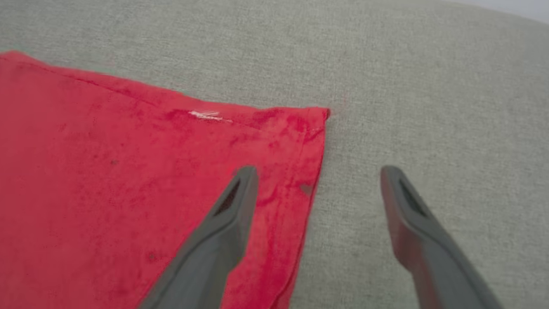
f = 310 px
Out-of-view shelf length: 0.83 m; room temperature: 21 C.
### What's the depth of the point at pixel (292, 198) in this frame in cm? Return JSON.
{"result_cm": 17.9}

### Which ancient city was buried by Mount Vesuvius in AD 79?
Pompeii was buried by the eruption of Mount Vesuvius in AD 79.

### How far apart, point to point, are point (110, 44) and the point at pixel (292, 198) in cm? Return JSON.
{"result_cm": 18.0}

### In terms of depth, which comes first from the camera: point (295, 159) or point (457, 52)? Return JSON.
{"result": "point (295, 159)"}

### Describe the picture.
A red cloth lies on a grey-beige fabric-like surface, with two dark gripper fingers reaching in from the bottom.

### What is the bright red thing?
It is a piece of red cloth.

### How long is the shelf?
0.83 m

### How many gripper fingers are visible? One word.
Two

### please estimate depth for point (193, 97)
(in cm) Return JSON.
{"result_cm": 21.8}

